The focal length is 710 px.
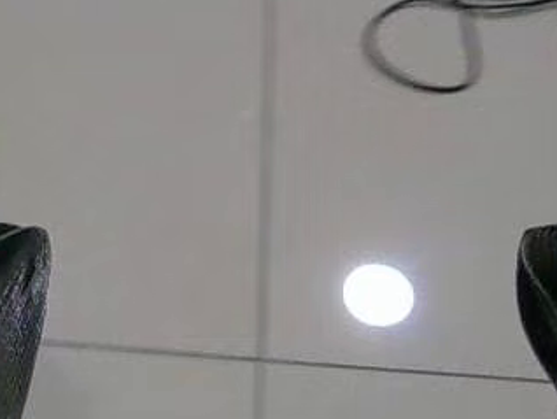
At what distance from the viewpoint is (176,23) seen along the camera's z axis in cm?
85.0

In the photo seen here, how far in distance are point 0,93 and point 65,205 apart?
0.553 ft

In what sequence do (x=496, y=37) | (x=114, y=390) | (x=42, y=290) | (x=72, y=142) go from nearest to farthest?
(x=42, y=290) → (x=114, y=390) → (x=72, y=142) → (x=496, y=37)

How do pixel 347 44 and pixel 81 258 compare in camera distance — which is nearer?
pixel 81 258

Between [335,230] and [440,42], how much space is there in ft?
0.996

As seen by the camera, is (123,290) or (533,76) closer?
(123,290)

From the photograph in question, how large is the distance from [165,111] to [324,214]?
21.3 cm

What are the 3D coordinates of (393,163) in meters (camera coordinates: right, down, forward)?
(0.123, -0.049, 0.781)

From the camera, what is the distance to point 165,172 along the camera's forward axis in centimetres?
74.4

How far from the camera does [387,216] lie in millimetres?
745

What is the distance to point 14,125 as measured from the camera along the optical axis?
755 mm

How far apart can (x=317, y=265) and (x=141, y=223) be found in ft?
0.593

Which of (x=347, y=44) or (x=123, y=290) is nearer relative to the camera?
(x=123, y=290)

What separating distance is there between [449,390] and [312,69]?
1.276 feet

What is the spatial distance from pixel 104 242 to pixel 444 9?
522 mm

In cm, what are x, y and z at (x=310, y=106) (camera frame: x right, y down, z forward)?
(3.5, -11.7, 80.9)

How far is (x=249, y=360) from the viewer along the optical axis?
648mm

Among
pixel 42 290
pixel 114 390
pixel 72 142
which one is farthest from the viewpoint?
pixel 72 142

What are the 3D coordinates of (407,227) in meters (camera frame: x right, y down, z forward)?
(0.130, 0.018, 0.741)

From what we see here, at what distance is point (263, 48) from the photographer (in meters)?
0.846

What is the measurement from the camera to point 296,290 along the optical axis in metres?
0.691

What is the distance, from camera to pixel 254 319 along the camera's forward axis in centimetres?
66.9

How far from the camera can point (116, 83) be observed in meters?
0.796
